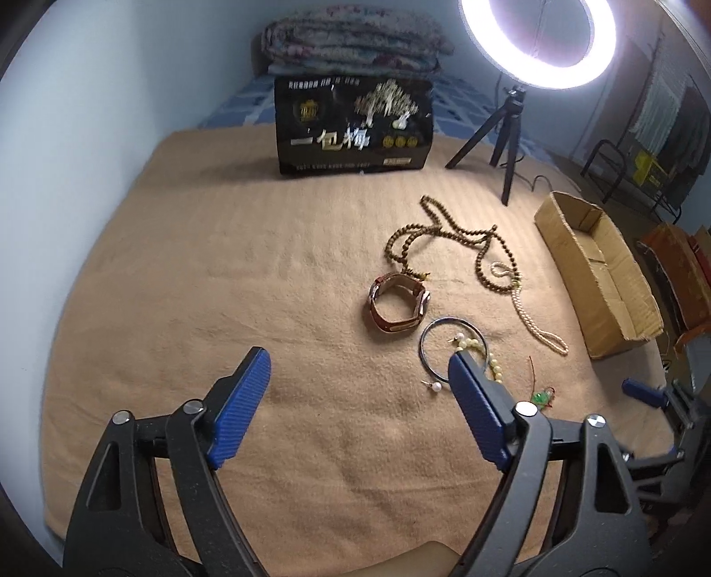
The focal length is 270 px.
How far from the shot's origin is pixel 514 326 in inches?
10.50

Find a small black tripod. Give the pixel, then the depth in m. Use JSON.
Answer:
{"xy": [513, 139], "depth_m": 0.354}

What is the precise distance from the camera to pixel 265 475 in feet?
0.558

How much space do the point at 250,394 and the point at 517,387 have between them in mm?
254

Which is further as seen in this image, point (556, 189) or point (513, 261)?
point (556, 189)

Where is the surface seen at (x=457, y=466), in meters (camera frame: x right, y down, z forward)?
(0.087, 0.160, 0.183)

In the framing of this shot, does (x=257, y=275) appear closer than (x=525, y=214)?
Yes

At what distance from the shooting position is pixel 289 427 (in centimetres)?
19.7

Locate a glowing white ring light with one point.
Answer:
[538,42]

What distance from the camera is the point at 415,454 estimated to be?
190mm

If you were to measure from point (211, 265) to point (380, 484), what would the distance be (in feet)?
0.907

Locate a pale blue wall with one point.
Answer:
(80, 89)

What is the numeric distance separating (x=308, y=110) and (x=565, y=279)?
430 millimetres

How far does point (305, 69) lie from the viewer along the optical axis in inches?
32.58

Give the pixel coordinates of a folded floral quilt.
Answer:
(350,40)

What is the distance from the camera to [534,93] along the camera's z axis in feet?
4.021

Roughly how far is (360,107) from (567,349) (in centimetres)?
42.1

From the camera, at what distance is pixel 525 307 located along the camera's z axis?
282 millimetres

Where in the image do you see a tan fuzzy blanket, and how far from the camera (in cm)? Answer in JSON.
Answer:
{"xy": [186, 275], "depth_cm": 26.6}

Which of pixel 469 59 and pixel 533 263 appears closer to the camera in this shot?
pixel 533 263

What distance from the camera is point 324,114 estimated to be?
0.327 m

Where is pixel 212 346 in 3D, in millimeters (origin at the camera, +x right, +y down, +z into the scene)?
(-135, 62, 227)
